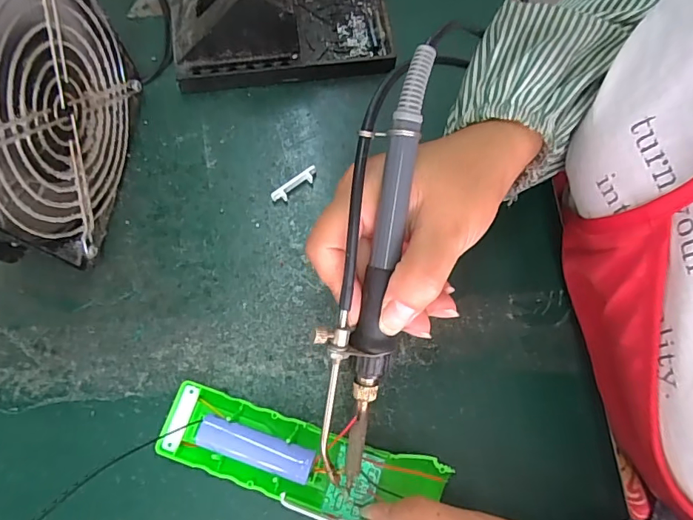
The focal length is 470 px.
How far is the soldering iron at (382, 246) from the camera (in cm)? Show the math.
Edge pixels: (427, 41), (331, 481)
True span parallel to the image plane ≈ 20.6 cm
Apparent span = √((427 − 331)² + (481 − 41)²) = 450 px
Distance = focal length × true span ÷ apparent span = 470 × 20.6 ÷ 450 = 21.5 cm
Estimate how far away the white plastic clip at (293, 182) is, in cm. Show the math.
Edge pixels: (272, 201), (316, 171)
True span parallel to the image plane ≈ 3.7 cm
Apparent span = √((316 − 272)² + (201 − 171)²) = 53 px
Distance = focal length × true span ÷ apparent span = 470 × 3.7 ÷ 53 = 32.8 cm
